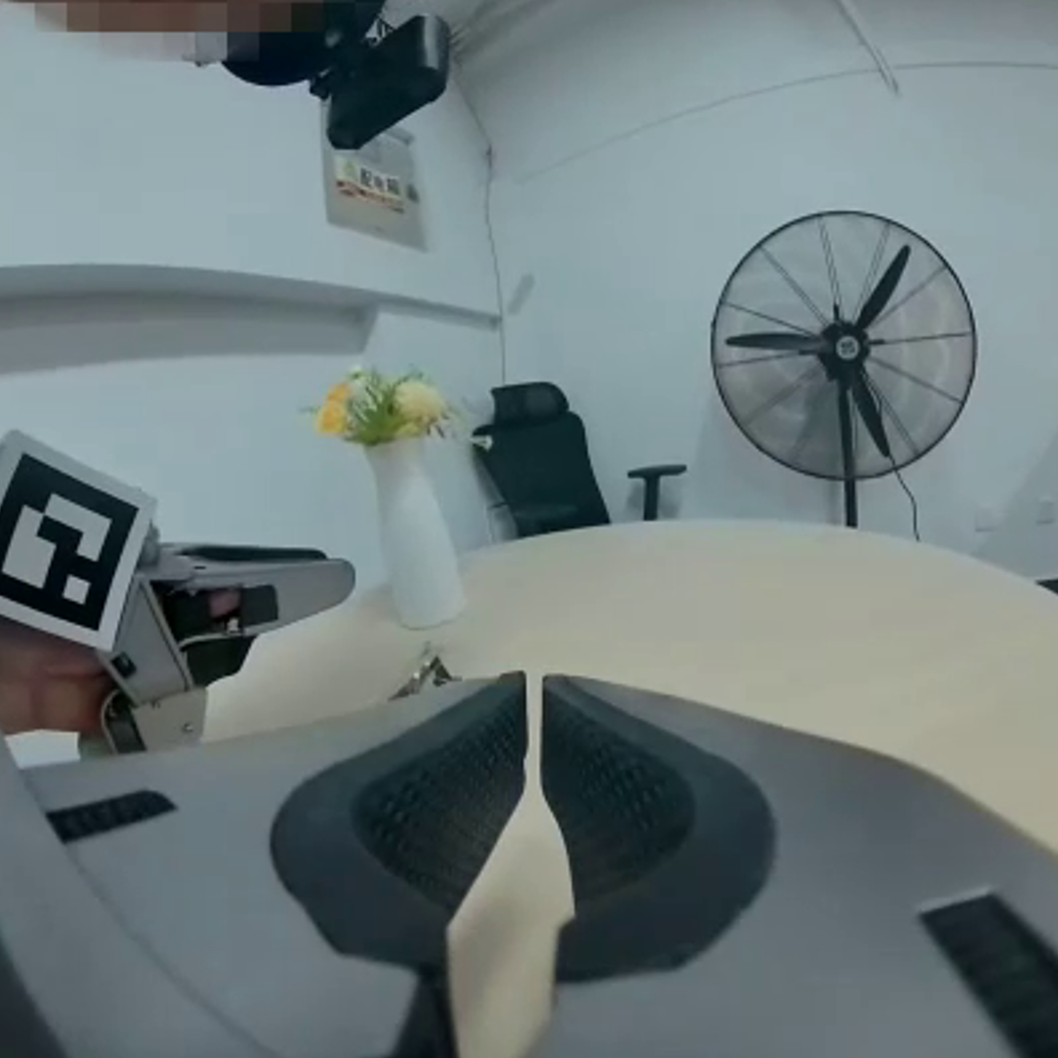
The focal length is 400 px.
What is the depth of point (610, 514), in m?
1.844
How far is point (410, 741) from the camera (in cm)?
6.9
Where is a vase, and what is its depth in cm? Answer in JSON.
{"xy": [428, 597], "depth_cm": 50.4}
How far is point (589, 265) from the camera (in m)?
1.663
